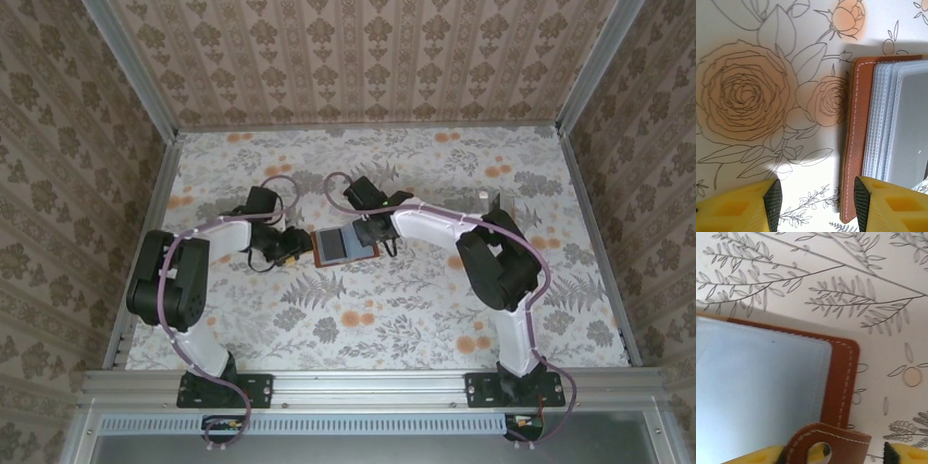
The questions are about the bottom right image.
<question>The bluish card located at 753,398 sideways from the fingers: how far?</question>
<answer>It comes to 0.035 m left.</answer>
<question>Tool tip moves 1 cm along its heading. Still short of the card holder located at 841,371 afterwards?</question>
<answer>yes</answer>
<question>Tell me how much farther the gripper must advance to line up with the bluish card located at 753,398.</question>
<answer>Something like 0.021 m.</answer>
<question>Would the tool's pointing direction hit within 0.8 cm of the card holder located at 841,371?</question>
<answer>no</answer>
